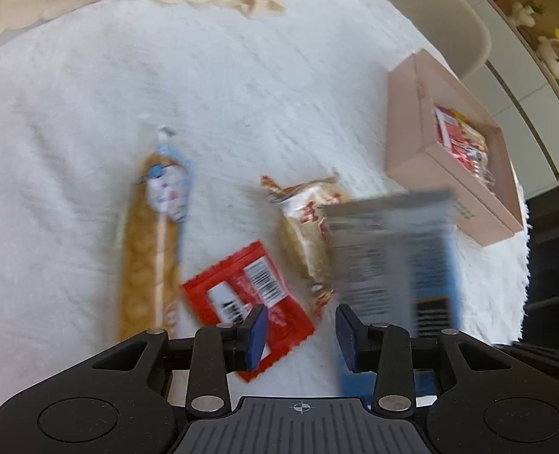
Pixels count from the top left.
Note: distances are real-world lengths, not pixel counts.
[request] Checking: how far is the spot at (x=232, y=39) from the spot at (x=324, y=351)? Answer in a sentence.
[reply] The actual distance between the spot at (x=232, y=39) and the spot at (x=324, y=351) is close to 293 mm.
[request] Estimate the camera's range to the spot at (x=285, y=327). Answer in a sentence.
[reply] The camera sees the spot at (x=285, y=327) at a depth of 192 mm.
[request] How much further from the lens than the spot at (x=173, y=284) is the spot at (x=324, y=351)? Answer in a sentence.
[reply] Seen from the camera, the spot at (x=324, y=351) lies further off than the spot at (x=173, y=284) by about 54 mm.
[request] Which is more close to camera, the spot at (x=232, y=39) or the spot at (x=96, y=97)? Answer in a sentence.
[reply] Checking the spot at (x=232, y=39) against the spot at (x=96, y=97), the one with less depth is the spot at (x=96, y=97).
